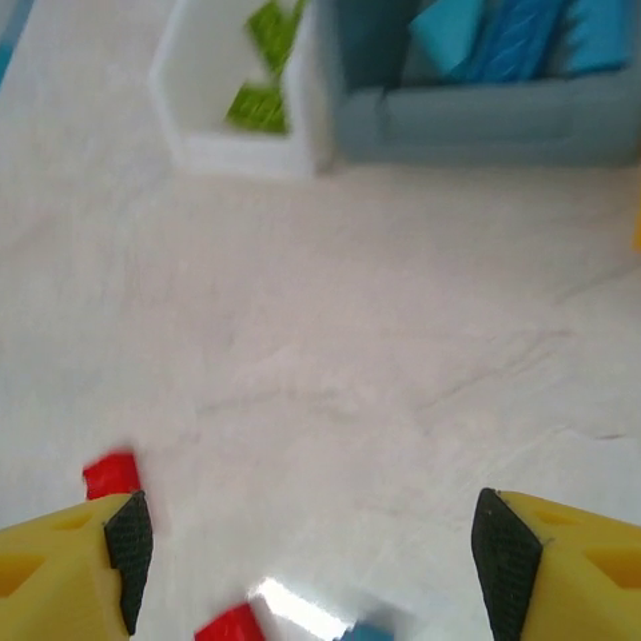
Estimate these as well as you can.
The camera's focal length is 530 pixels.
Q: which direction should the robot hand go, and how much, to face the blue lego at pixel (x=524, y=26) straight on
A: 12.0 cm right, 9.3 cm up
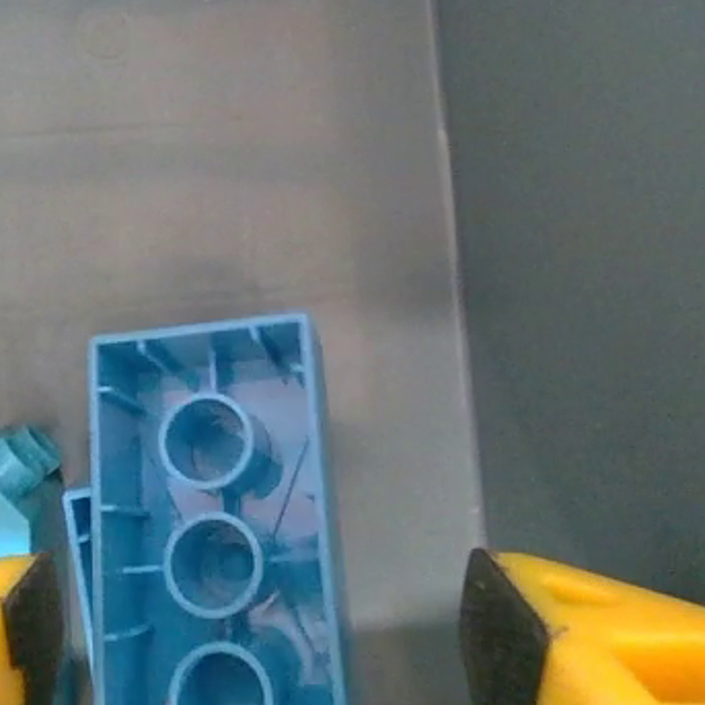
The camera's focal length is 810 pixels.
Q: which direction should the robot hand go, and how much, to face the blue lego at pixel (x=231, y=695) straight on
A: 0.4 cm left, 2.5 cm down
